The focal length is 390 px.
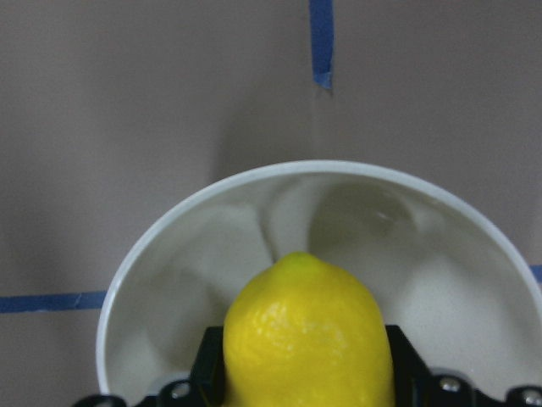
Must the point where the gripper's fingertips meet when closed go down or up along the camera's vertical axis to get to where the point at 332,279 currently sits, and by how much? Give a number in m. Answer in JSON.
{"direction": "up", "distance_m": 0.033}

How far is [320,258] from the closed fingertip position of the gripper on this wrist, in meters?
0.047

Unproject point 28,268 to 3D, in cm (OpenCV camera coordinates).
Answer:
(-13.0, 3.5, 20.9)

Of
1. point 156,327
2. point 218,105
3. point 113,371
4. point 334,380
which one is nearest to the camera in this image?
point 334,380

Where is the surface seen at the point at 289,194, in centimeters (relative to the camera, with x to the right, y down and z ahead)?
(0.8, -0.4, 18.7)

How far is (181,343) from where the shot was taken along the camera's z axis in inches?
6.78

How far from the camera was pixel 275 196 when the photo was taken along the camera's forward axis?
0.613 feet

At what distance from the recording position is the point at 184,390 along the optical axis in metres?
0.109

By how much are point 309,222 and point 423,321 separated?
75 millimetres

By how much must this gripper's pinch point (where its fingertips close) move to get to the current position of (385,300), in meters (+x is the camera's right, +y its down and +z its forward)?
(0.044, -0.009, 0.036)

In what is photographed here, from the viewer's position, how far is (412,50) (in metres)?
0.167

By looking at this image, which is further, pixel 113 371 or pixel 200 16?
pixel 200 16

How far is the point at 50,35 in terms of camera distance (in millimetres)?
177

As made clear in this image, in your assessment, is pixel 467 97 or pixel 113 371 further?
pixel 467 97

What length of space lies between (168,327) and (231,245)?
0.045 m

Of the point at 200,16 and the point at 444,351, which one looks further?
the point at 444,351

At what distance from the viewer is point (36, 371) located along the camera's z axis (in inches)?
8.96

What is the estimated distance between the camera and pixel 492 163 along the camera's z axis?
0.177 metres

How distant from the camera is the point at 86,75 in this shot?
180mm

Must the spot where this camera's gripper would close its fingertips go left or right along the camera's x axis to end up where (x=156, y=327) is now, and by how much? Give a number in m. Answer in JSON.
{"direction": "left", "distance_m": 0.059}

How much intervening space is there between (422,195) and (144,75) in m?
0.130

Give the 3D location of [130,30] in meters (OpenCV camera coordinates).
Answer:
(-0.063, -0.076, 0.174)

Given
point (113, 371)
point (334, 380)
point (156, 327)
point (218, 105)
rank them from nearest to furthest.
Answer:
point (334, 380) < point (113, 371) < point (156, 327) < point (218, 105)

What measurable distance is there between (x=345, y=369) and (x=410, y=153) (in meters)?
0.103

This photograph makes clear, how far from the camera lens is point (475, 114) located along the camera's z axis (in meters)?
0.172

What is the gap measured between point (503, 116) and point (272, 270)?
12.3 centimetres

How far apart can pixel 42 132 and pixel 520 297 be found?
21.7 cm
